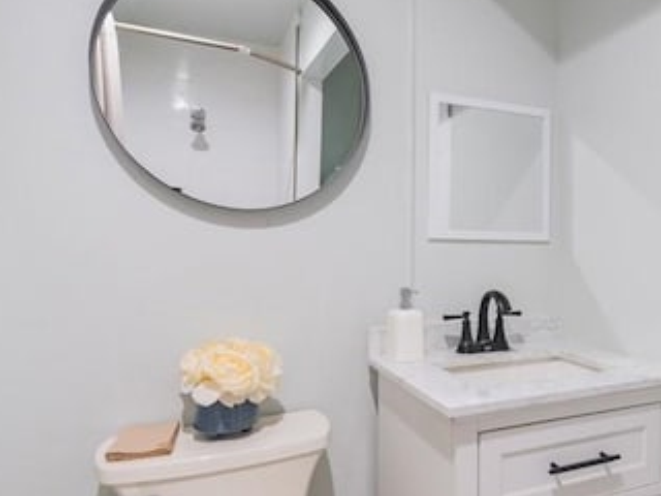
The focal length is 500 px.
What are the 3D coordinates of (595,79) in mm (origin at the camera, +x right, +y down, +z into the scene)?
(827, -522, 1419)

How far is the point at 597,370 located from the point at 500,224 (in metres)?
0.57

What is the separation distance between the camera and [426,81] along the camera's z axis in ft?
4.99

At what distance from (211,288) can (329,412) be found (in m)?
0.46

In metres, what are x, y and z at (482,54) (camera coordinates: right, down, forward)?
(0.50, -0.62, 1.56)

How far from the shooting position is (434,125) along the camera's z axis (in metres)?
1.51

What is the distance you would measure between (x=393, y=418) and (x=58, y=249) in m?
0.89

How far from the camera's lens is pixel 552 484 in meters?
0.98

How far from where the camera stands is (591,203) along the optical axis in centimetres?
142

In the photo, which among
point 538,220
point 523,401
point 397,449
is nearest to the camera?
point 523,401

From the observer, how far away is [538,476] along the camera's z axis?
98 cm

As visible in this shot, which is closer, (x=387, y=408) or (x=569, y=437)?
(x=569, y=437)

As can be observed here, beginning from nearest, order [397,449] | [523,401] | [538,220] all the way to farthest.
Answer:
[523,401] → [397,449] → [538,220]

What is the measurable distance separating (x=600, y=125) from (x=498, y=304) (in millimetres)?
632

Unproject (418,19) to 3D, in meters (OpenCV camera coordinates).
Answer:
(0.29, -0.69, 1.52)

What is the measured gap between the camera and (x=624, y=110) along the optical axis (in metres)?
1.30

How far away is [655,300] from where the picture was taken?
1166 millimetres

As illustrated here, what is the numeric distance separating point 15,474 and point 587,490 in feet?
4.21

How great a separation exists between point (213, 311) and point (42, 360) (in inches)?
14.5

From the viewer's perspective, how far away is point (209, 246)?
1407 mm

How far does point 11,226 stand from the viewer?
1332 millimetres

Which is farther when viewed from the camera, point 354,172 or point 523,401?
point 354,172

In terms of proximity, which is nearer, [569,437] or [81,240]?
[569,437]
